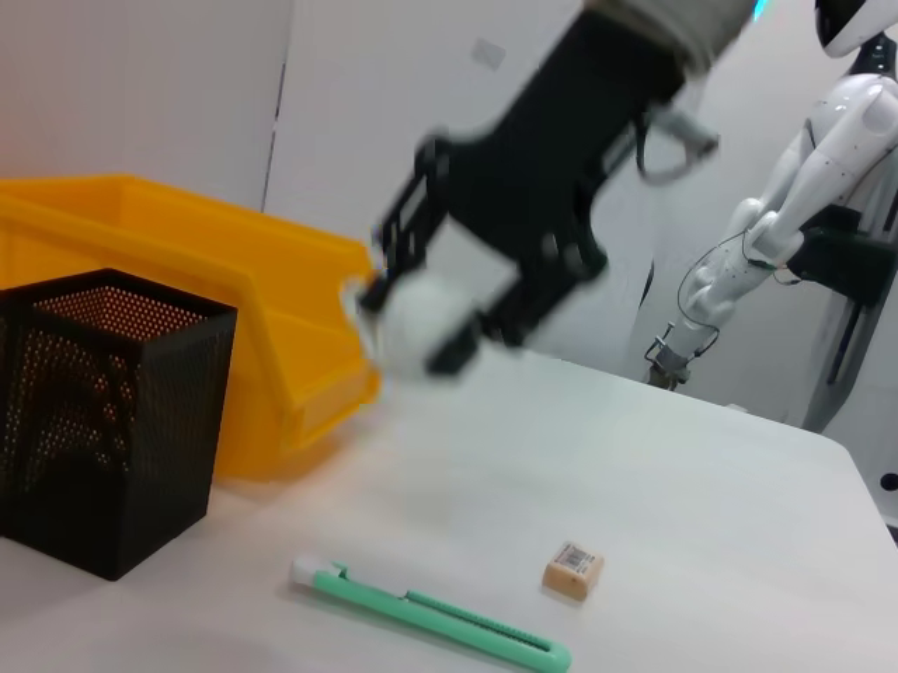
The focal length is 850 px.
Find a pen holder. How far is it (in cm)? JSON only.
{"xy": [104, 422], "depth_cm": 34.1}
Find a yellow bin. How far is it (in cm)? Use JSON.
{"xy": [211, 274], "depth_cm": 42.2}
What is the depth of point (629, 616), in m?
0.421
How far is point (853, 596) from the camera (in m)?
0.493
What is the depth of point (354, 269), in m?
0.539
